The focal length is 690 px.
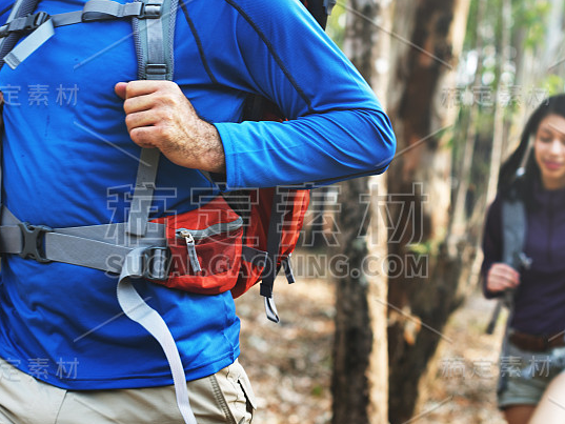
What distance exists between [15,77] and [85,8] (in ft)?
0.90

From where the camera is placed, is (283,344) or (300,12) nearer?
(300,12)

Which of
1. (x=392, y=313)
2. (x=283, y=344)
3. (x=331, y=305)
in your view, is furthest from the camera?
(x=331, y=305)

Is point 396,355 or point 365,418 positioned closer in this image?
point 365,418

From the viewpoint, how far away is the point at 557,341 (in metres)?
3.92

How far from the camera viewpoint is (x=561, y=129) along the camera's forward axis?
14.1 ft

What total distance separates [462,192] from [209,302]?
535cm

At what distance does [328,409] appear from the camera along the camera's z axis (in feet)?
21.6

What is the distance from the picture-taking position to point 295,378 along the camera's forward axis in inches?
298

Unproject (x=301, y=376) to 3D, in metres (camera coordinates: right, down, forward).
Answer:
(0.21, 1.83, 7.69)

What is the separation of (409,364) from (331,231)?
226cm

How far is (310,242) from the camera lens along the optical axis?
5273mm

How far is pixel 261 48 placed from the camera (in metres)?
1.73

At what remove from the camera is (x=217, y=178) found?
173 centimetres

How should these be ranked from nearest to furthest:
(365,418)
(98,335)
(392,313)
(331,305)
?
(98,335)
(365,418)
(392,313)
(331,305)

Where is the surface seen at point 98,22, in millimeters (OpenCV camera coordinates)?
(-468, -480, 1762)

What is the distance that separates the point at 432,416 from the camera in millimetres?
7146

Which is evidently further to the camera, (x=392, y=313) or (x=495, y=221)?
(x=392, y=313)

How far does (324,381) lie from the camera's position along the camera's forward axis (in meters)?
7.58

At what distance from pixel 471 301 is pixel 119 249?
16.7m

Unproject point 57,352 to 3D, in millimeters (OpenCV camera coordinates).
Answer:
(-548, 343, 1666)

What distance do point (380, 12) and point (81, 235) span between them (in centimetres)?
274

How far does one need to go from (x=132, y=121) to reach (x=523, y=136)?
3.47 metres
